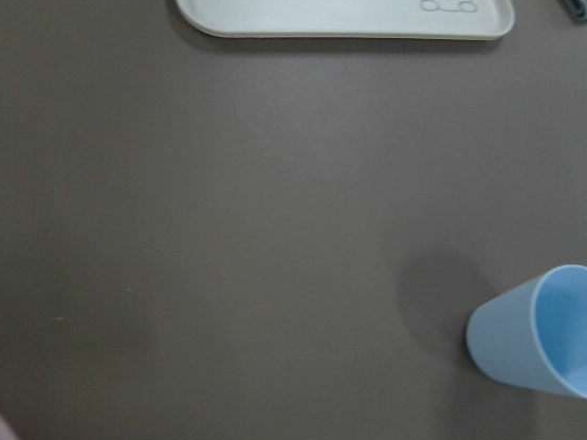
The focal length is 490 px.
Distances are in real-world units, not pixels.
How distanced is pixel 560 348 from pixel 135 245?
0.956 ft

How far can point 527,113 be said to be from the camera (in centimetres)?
43.3

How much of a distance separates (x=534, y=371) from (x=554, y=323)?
67 millimetres

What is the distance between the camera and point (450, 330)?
34.9 cm

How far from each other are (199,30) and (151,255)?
0.587ft

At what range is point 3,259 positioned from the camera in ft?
0.956

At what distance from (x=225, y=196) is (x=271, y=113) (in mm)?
76

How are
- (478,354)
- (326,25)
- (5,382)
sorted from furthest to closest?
(326,25) → (478,354) → (5,382)

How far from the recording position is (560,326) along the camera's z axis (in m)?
0.335

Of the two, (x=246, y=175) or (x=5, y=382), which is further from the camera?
(x=246, y=175)

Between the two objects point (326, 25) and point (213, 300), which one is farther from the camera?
point (326, 25)

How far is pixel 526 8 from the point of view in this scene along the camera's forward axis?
0.478m

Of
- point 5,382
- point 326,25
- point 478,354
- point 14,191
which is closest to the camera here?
point 5,382

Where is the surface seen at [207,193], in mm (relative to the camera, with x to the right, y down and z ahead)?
(-59, -18, 336)

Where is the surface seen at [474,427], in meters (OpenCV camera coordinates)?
(0.122, 0.140, 0.331)

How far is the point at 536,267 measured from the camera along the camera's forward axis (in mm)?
385

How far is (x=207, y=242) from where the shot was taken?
32.6 cm

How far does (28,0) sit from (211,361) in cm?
28.3

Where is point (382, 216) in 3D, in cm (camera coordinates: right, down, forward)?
(6.6, -0.3, 36.4)

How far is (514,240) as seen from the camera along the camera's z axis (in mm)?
387

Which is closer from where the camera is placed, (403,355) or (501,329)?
(501,329)

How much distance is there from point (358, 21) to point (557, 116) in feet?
0.654

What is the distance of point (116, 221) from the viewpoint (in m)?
0.315
